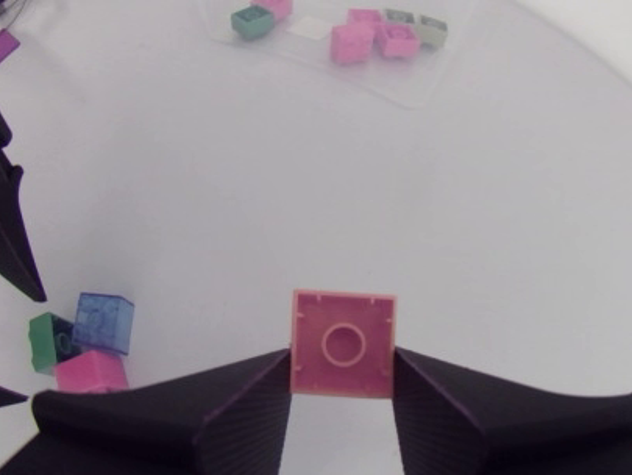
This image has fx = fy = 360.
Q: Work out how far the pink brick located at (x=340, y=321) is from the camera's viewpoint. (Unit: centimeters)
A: Somewhere near 10.0cm.
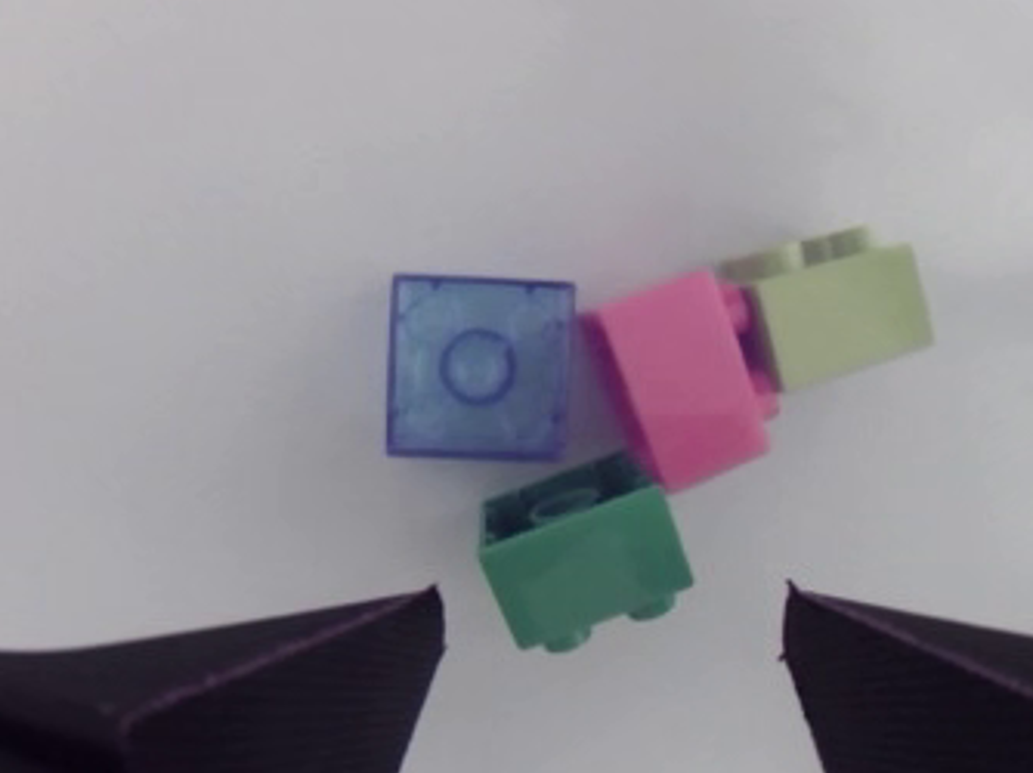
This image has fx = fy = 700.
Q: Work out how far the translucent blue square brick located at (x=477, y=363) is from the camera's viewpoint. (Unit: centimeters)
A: Somewhere near 11.6cm.
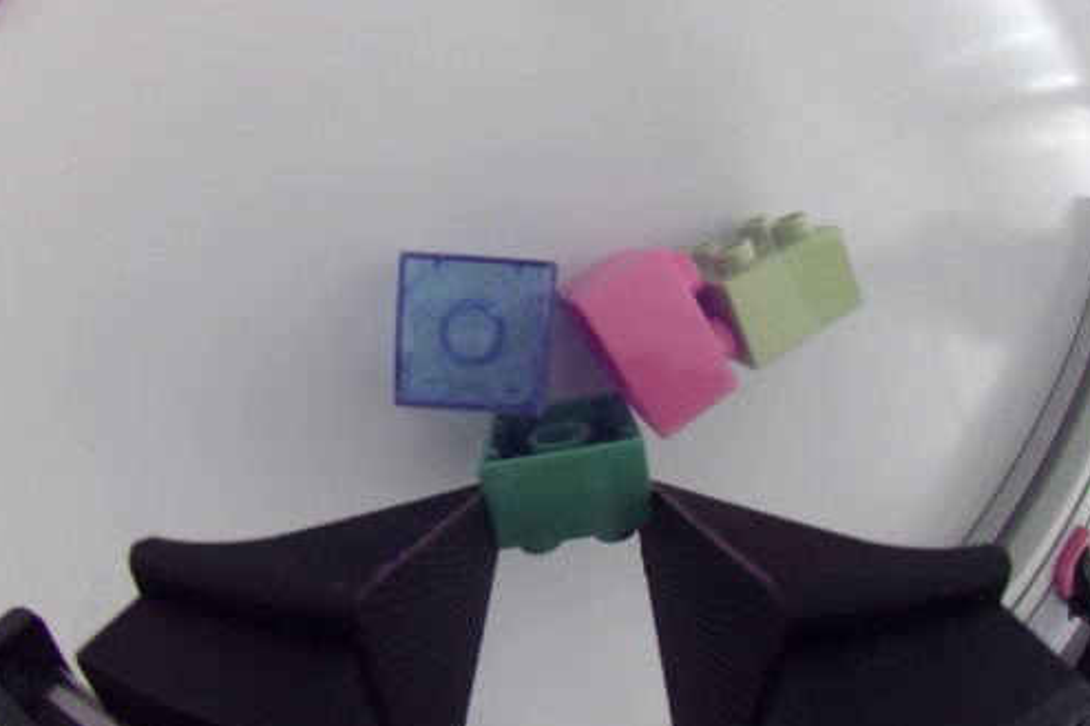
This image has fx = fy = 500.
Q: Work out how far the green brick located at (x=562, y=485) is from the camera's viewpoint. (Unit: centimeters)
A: Somewhere near 9.0cm.
